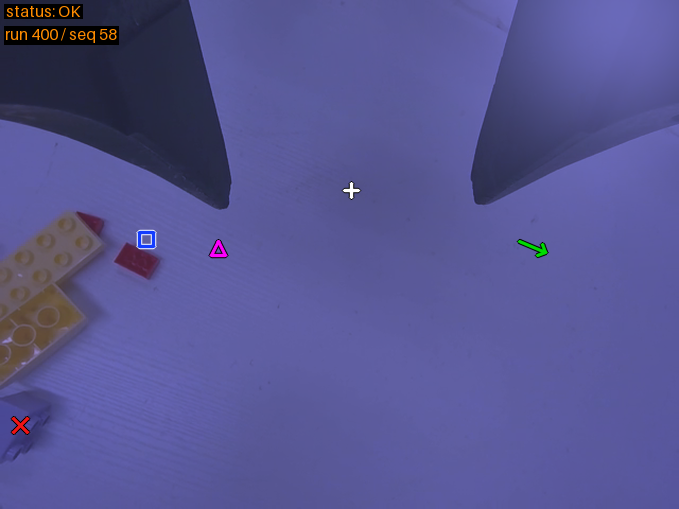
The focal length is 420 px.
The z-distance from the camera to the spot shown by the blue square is 0.296 metres.
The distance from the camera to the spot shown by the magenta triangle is 0.307 metres.
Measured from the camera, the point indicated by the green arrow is 0.384 metres away.
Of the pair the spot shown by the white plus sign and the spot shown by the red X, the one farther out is the spot shown by the white plus sign.
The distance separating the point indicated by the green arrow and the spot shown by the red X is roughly 0.410 metres.
